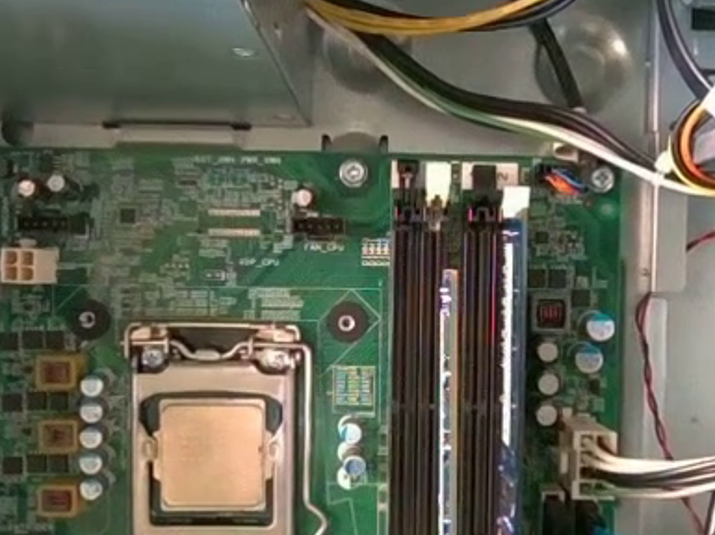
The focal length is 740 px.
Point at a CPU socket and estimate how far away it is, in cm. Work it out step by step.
Location: (214, 433)
Edge pixels: (132, 445), (296, 445)
Apparent size = 296 - 132 = 164 px
True size ≈ 4.7 cm
Depth = focal length · true size / apparent size = 740 · 4.7 / 164 = 21.2 cm
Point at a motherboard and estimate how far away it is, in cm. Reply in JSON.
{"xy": [129, 404], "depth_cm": 21.2}
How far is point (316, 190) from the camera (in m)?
0.215
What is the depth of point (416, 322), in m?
0.213
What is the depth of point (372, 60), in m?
0.206
